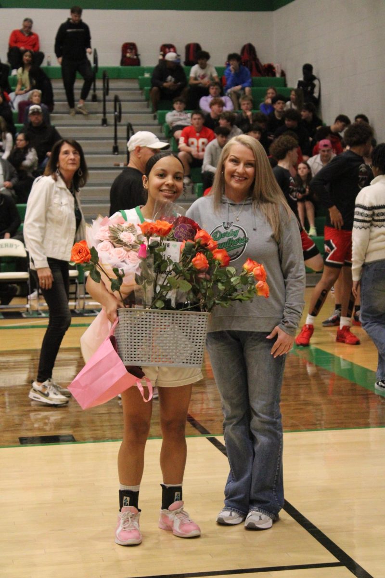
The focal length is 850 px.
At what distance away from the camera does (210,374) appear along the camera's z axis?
6266 mm

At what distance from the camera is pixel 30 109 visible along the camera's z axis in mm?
11867

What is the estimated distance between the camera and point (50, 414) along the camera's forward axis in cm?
515

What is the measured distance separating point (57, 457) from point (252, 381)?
1424 millimetres

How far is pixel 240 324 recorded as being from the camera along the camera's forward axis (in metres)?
3.21

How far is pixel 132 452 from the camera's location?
312 centimetres

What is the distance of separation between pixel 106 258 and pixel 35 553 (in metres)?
1.11

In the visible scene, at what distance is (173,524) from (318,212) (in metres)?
9.79

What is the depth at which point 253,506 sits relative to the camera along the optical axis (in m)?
3.33

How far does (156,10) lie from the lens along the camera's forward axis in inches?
643

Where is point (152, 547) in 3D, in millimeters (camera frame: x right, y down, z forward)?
(-146, 950, 3105)

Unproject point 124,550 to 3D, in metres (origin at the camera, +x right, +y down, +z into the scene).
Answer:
(-0.25, 0.96, 3.09)

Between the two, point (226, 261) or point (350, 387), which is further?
point (350, 387)

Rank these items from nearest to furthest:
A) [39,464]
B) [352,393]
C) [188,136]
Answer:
[39,464] → [352,393] → [188,136]

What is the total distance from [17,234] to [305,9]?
7.99 metres

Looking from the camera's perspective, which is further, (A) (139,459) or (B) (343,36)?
(B) (343,36)

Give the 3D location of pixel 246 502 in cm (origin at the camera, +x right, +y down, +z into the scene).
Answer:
(21, 85, 338)

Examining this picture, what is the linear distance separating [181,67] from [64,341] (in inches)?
330

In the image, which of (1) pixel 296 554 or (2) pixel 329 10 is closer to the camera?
(1) pixel 296 554

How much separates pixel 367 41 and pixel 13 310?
724cm

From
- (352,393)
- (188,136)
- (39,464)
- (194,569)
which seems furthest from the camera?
(188,136)

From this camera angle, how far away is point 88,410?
527 cm

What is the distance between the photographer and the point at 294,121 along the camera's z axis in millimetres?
12914
